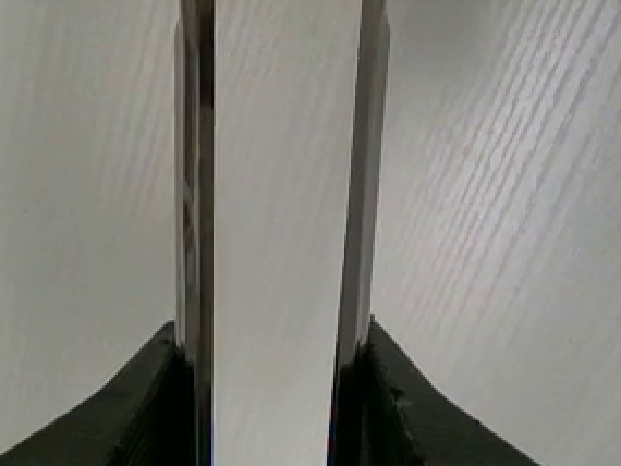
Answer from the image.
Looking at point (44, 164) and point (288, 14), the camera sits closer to point (288, 14).
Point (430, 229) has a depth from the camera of 22.7 cm.
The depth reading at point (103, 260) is 24.9 cm.
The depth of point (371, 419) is 10.1 cm.
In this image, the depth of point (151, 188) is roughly 23.5 cm.
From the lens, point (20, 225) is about 24.8 cm away.
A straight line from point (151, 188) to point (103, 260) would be 3.0 cm long.
